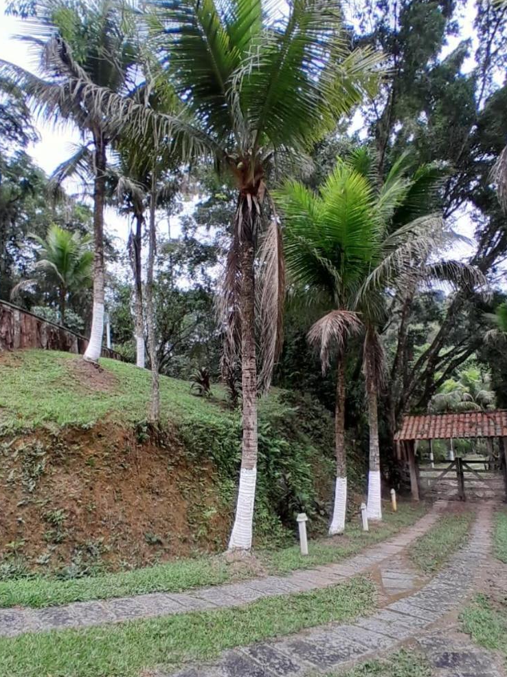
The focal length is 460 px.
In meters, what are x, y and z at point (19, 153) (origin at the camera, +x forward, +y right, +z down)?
(18.07, -9.04, -7.06)

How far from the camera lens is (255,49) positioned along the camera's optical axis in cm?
532

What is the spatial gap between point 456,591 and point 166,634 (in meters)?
3.12

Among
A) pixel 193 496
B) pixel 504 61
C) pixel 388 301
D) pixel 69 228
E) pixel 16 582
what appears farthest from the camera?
pixel 69 228

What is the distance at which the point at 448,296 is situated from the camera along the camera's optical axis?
14.6 metres

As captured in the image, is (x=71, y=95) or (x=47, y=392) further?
(x=71, y=95)

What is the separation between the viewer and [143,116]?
5841 mm

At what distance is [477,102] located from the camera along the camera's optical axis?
12818 millimetres

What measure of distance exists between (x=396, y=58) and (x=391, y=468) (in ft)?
37.7

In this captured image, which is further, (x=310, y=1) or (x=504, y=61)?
(x=504, y=61)

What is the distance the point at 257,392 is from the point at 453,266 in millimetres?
5208

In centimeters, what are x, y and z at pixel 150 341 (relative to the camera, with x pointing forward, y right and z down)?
(718, -161, 7)

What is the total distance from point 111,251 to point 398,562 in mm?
15851

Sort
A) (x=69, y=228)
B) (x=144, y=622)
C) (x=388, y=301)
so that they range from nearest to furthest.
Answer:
(x=144, y=622)
(x=388, y=301)
(x=69, y=228)

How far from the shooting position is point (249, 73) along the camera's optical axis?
17.4 feet

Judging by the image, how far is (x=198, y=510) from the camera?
20.7ft

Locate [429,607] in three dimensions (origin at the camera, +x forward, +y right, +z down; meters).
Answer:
(4.15, 1.63, 2.50)

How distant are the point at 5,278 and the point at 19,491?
1679 cm

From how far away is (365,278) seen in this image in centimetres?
832

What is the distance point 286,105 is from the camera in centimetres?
571

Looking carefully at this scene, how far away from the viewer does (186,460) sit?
672 centimetres

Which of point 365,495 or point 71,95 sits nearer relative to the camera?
point 71,95

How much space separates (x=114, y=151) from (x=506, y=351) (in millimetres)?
10957
